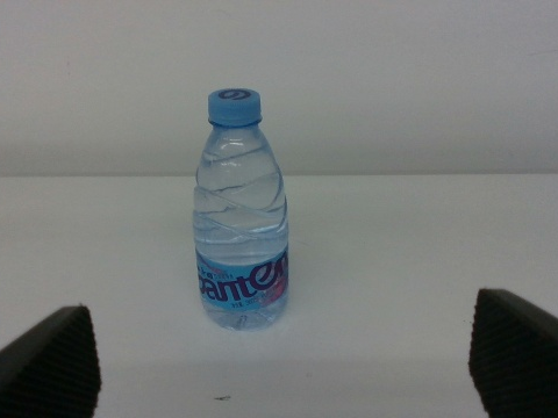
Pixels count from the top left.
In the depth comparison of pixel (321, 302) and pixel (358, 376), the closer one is pixel (358, 376).
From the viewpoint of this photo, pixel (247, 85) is 57.9 centimeters away.
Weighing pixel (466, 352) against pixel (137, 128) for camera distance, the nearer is pixel (466, 352).
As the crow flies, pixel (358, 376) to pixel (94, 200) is 33.6 centimeters.
